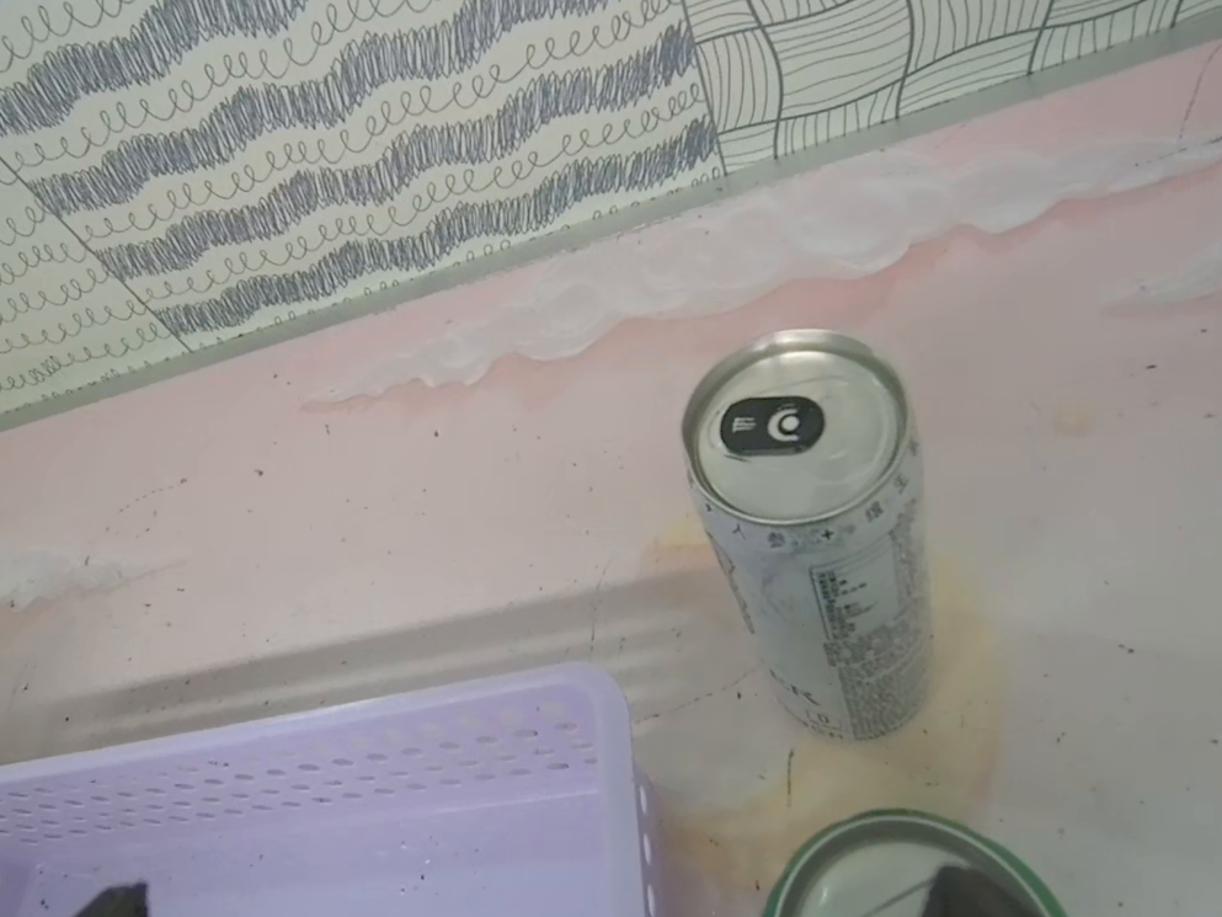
Can you estimate how wide the silver-white can at <804, 453> actually is?
4.8 centimetres
Please give distance of the lilac basket at <393, 858> from the silver-white can at <804, 453>.
23.8 centimetres
Looking at this photo, what's the depth of the silver-white can at <804, 453>?
19.8 centimetres
